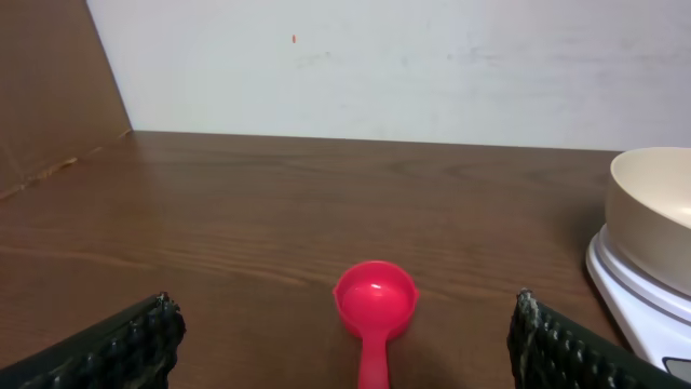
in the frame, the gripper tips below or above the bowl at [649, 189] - below
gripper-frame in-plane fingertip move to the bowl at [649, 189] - 29 cm to the right, 7 cm down
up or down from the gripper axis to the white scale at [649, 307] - down
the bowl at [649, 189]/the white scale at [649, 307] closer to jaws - the white scale
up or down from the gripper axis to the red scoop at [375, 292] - down
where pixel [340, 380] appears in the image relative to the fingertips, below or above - below
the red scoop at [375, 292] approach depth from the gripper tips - 16 cm
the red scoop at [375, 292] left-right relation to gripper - right
